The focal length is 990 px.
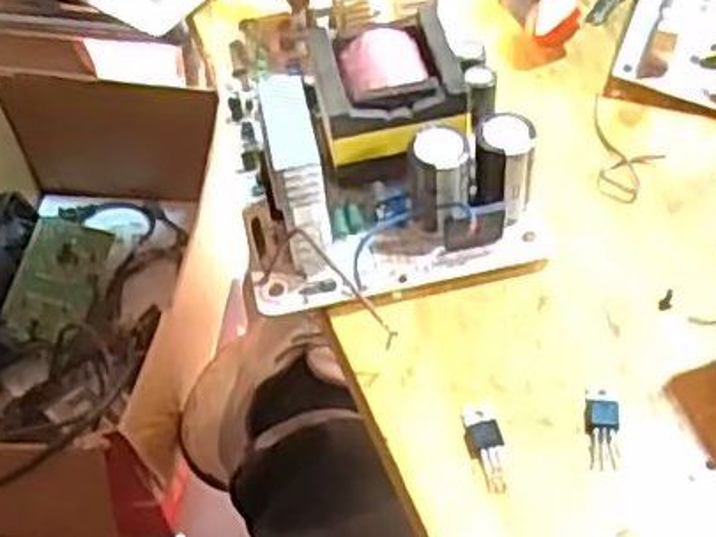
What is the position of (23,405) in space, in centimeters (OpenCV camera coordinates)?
(-30.5, 12.5, 91.5)

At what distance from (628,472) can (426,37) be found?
0.564 ft

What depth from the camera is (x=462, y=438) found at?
1.072ft

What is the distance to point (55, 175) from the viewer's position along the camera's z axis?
3.512 feet

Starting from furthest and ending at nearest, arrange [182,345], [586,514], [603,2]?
[182,345], [603,2], [586,514]

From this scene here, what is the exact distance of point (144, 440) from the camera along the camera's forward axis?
2.511ft

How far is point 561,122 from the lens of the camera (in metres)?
0.40

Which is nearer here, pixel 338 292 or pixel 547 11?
pixel 338 292

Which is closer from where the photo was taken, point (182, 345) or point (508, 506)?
point (508, 506)

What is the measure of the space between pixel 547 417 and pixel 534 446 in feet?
0.04

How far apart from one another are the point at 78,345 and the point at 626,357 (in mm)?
685

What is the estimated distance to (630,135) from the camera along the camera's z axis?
0.40 metres

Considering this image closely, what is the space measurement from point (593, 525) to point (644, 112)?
180 millimetres

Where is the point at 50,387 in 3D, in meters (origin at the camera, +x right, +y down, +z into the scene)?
(-0.284, 0.110, 0.925)

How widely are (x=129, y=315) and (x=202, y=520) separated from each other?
202 millimetres

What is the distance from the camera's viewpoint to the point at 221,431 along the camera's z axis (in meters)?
0.81

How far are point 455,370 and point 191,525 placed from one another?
2.075ft

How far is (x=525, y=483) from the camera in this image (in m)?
0.32

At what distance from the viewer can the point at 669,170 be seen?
385 mm

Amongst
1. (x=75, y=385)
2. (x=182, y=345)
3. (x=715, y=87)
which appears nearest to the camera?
(x=715, y=87)

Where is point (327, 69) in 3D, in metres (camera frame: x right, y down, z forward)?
(-0.011, -0.073, 0.363)

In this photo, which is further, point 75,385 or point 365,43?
point 75,385

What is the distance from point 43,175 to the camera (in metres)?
1.06
